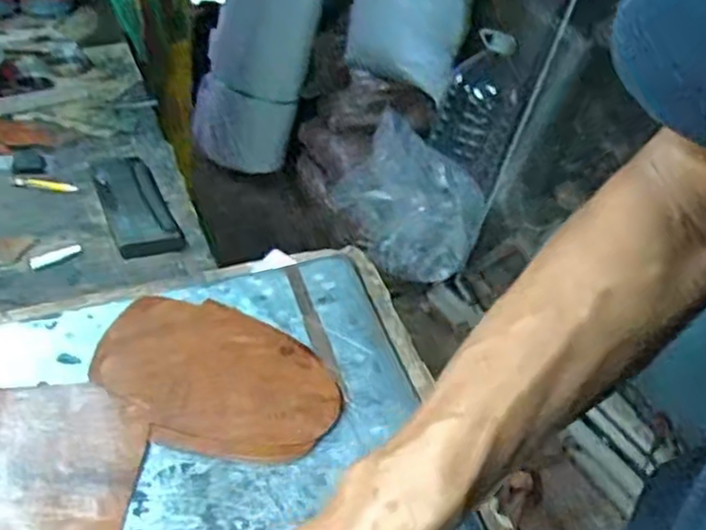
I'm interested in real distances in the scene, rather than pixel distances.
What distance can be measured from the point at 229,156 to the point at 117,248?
1617 millimetres

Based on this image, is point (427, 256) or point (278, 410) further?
point (427, 256)

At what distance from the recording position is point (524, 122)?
174.0cm

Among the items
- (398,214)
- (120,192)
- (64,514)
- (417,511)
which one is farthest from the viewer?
(398,214)

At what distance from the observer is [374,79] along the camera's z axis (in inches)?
80.26

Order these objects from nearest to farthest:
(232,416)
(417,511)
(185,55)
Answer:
(417,511) < (232,416) < (185,55)

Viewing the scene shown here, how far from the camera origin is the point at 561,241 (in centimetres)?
37.2

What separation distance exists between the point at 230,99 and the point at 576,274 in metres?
1.903

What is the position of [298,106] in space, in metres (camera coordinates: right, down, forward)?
(-0.169, -0.494, 2.323)

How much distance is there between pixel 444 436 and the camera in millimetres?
313

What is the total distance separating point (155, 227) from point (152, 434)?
9.33 inches

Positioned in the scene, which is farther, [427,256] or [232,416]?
[427,256]

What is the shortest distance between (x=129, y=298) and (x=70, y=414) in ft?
0.355

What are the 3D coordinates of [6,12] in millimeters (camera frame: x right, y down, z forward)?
(-482, -351, 1037)

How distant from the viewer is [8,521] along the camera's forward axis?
0.415 meters

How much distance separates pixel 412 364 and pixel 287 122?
1827 millimetres

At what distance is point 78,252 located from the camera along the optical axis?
627mm

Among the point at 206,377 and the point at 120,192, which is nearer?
the point at 206,377

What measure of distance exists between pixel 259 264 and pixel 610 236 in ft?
0.972

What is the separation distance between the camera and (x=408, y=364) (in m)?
0.521

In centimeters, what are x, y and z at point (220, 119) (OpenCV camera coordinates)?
(-38.0, -41.6, 213.0)

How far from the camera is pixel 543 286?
1.170ft

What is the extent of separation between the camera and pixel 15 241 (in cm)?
63.3
